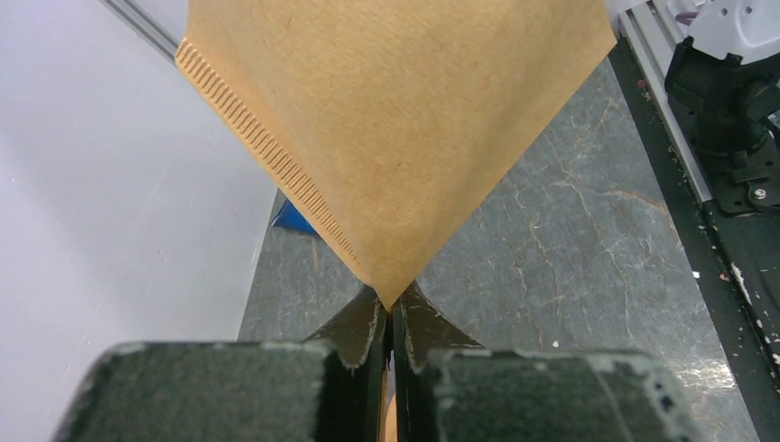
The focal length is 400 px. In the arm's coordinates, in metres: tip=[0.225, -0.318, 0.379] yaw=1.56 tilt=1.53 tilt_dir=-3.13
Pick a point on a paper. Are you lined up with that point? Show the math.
Paper: at (385, 98)
Spot straight below the gripper: (391, 271)
Error right in the image ≈ 0.041 m
Error up in the image ≈ -0.002 m
Image right, in the arm's axes = (cos(yaw), sin(yaw)) = (cos(1.56), sin(1.56)) = (0.011, 1.000)
Image up, in the arm's axes = (-sin(yaw), cos(yaw)) = (-1.000, 0.011)
Move = error right · image right + error up · image up = 0.041 · (0.011, 1.000) + (-0.002) · (-1.000, 0.011) = (0.002, 0.041) m
Target = tip + move = (0.225, -0.318) + (0.002, 0.041) = (0.227, -0.277) m
Length of the move = √(0.002² + 0.041²) = 0.041 m
Lined up (within 0.02 m)? 0.041 ≥ 0.02, so no
